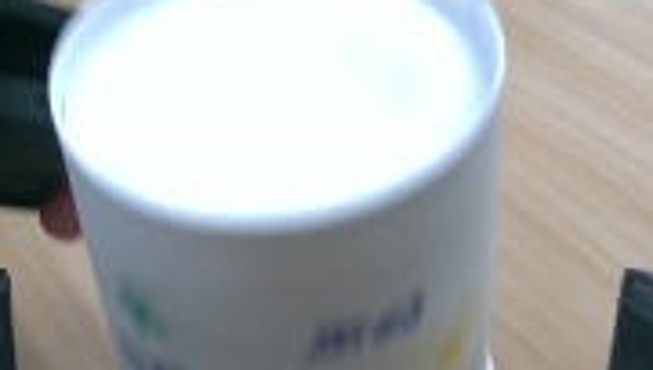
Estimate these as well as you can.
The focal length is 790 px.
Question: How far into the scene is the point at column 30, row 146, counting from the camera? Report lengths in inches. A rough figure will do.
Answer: Somewhere near 6 in.

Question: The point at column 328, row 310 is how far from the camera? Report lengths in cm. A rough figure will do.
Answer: That's 8 cm.

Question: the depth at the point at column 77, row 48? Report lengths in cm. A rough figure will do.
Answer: 9 cm from the camera.

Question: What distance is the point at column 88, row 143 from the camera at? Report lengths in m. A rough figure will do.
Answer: Around 0.08 m.

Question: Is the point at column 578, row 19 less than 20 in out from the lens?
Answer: yes

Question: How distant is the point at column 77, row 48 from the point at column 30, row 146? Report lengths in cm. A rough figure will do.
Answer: I'd say 8 cm.

